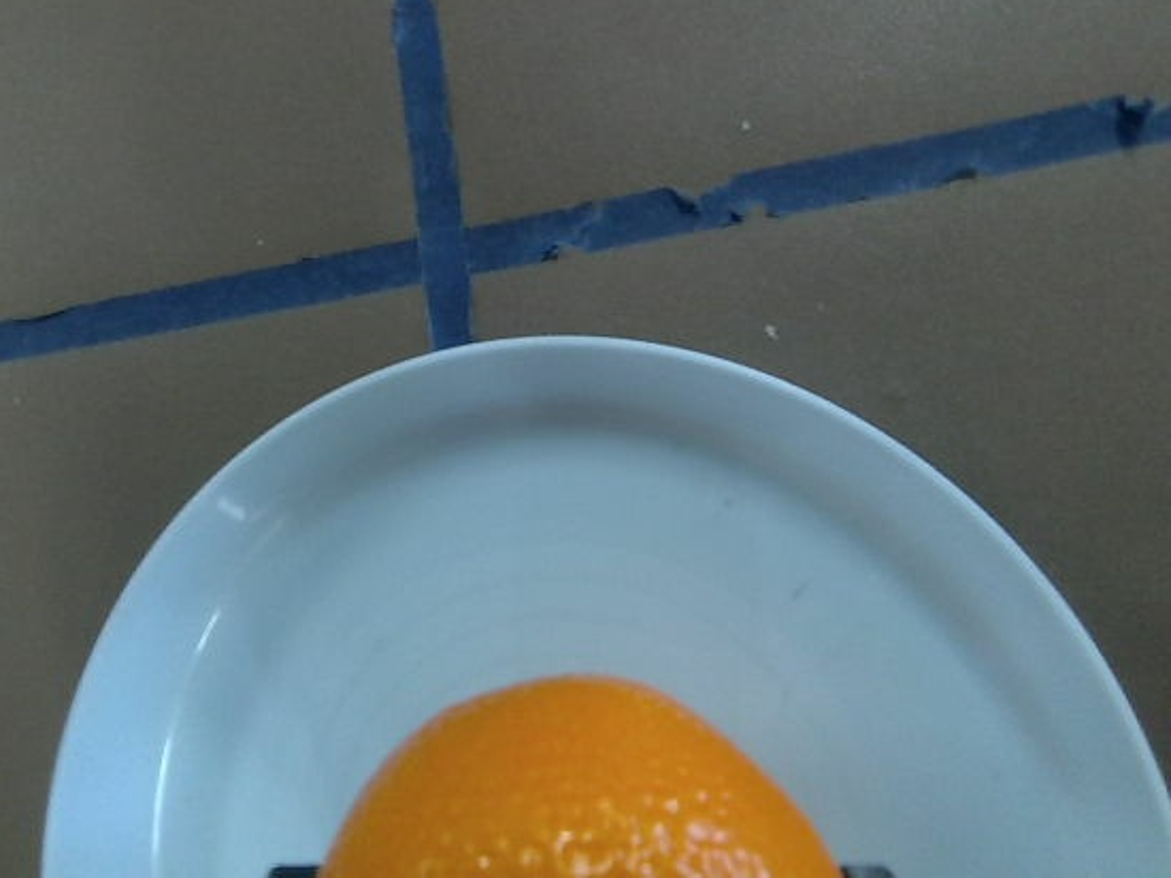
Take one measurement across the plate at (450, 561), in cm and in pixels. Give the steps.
Real size ≈ 16.3 cm
Edges: (116, 607), (1065, 607)
Size in pixels = 1065 − 116 = 949 px
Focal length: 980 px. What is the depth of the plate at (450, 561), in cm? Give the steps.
Distance from the camera = focal length × real size ÷ size in pixels = 980 × 16.3 ÷ 949 = 16.8 cm
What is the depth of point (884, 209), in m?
0.180
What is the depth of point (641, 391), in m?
0.171
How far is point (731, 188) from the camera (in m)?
0.187
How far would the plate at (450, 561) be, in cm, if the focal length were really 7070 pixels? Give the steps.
Distance from the camera = focal length × real size ÷ size in pixels = 7070 × 16.3 ÷ 949 = 121.4 cm
